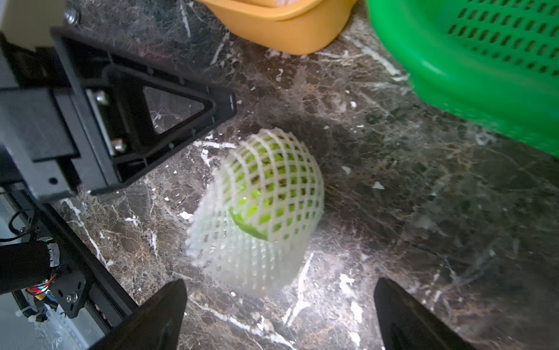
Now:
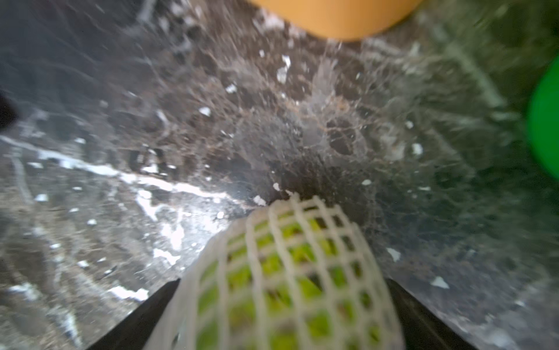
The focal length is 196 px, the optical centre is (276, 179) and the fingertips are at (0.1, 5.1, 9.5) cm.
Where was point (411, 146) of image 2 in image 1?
[349, 103]
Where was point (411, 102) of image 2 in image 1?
[347, 80]
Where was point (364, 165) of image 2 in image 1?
[324, 117]
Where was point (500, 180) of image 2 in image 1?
[405, 115]
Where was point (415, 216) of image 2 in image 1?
[357, 143]
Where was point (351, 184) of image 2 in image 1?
[318, 129]
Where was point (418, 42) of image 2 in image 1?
[347, 50]
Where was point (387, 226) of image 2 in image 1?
[340, 152]
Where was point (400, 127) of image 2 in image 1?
[342, 93]
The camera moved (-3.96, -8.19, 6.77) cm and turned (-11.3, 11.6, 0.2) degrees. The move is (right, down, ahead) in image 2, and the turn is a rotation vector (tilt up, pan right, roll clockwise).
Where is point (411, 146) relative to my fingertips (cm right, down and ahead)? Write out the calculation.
In image 1: (349, 103)
Lens distortion: small
Corrected for the turn = (349, 103) rotated by (11.3, -11.6, -0.2) degrees = (311, 60)
Parallax in x = 311 - 411 = -100 px
Pixels from centre = 311 - 276 = 35 px
Depth = (focal length * move right - pixels from centre * move ahead) / parallax = (196 * (-3.96) - 35 * 6.77) / (-100) = (-776.16 - 236.95) / (-100) = -1013.11 / (-100) = 10.1 cm
Right of the camera = (x - centre x) * depth / focal length = (411 - 276) * 10.1 / 196 = 7.0 cm
Down from the camera = (y - centre y) * depth / focal length = (146 - 179) * 10.1 / 196 = -1.7 cm
From the fingertips = (right, down, depth) - fingertips = (7.0, -1.7, 10.1) - (0.1, 5.1, 9.5) = (6.9, -6.8, 0.6) cm
Between the fingers? no
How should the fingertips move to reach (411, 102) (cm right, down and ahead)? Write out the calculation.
In image 1: (347, 80)
Lens distortion: small
Corrected for the turn = (347, 80) rotated by (11.3, -11.6, -0.2) degrees = (310, 33)
Parallax in x = 310 - 411 = -101 px
Pixels from centre = 310 - 276 = 34 px
Depth = (focal length * move right - pixels from centre * move ahead) / parallax = (196 * (-3.96) - 34 * 6.77) / (-101) = (-776.16 - 230.18) / (-101) = -1006.34 / (-101) = 10.0 cm
Right of the camera: about 6.9 cm
Down from the camera: about -3.7 cm
From the fingertips = (right, down, depth) - fingertips = (6.9, -3.7, 10.0) - (0.1, 5.1, 9.5) = (6.8, -8.8, 0.5) cm
Between the fingers? no
